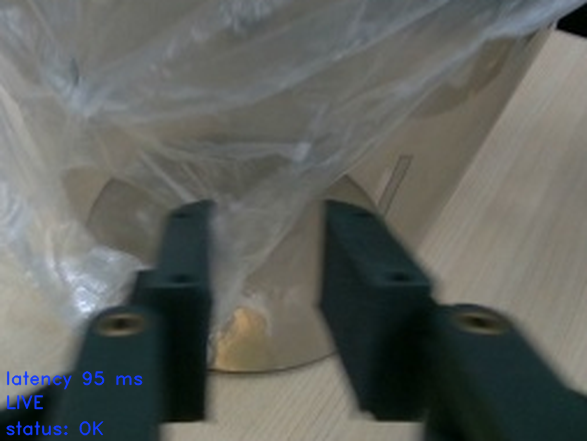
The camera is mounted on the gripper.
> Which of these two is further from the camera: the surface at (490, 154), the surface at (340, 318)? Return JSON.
{"estimate": "surface at (490, 154)"}
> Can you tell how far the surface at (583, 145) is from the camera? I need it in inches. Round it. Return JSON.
{"estimate_in": 13}
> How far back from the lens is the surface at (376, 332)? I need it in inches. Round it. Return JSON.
{"estimate_in": 3}
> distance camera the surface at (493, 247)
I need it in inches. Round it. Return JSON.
{"estimate_in": 10}
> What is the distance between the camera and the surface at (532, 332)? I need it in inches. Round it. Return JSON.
{"estimate_in": 9}
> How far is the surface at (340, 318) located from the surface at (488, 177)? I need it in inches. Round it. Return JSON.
{"estimate_in": 9}
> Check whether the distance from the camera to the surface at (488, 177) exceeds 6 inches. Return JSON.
{"estimate": true}
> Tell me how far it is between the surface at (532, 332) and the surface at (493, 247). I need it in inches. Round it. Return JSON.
{"estimate_in": 2}
